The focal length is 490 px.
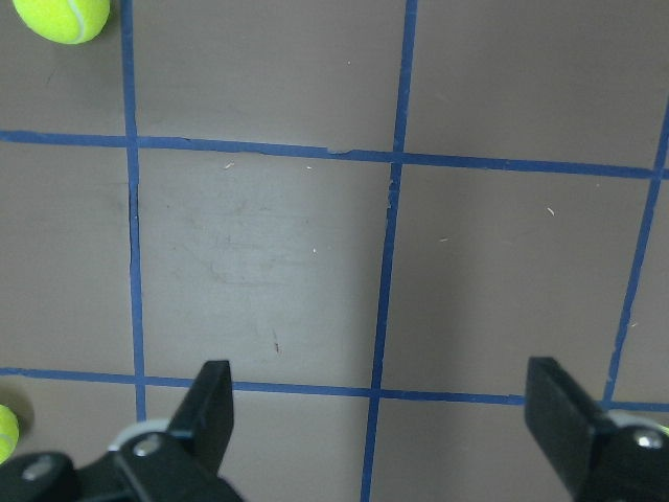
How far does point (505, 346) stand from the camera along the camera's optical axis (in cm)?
48.4

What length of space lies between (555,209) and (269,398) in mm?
333

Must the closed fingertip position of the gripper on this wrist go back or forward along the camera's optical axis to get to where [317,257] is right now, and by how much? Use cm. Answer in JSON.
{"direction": "forward", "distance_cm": 30.0}

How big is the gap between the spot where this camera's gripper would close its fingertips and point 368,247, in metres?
0.301

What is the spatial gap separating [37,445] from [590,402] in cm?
57.0

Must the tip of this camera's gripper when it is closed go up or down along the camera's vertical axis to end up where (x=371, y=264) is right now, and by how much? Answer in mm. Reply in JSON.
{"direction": "up", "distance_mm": 25}

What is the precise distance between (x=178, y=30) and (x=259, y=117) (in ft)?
0.316

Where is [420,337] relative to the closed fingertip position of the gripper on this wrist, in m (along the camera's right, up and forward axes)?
(0.065, -0.048, 0.321)

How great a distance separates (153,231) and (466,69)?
0.315 metres

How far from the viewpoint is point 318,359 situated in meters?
0.485

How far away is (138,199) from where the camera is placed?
44.5 cm

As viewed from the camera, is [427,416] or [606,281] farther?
[427,416]

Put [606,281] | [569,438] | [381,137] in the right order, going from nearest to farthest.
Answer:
[569,438]
[381,137]
[606,281]

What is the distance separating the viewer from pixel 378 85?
1.383 feet

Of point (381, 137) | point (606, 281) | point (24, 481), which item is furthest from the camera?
point (606, 281)

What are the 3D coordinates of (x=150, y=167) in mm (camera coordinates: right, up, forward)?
(-173, 73, 438)

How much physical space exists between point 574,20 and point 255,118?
283 millimetres

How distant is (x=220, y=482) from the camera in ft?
0.267

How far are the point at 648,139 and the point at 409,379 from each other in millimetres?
313

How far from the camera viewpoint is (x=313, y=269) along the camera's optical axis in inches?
18.19

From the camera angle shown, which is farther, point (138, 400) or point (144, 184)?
point (138, 400)

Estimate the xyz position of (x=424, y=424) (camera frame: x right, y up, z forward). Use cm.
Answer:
(8.5, -18.0, 50.5)

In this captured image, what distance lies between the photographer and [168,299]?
0.468 m

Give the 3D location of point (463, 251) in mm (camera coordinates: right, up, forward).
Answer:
(113, -2, 459)

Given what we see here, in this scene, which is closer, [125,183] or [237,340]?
[125,183]

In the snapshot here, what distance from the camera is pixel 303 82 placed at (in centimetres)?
42.0

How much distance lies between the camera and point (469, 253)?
459mm
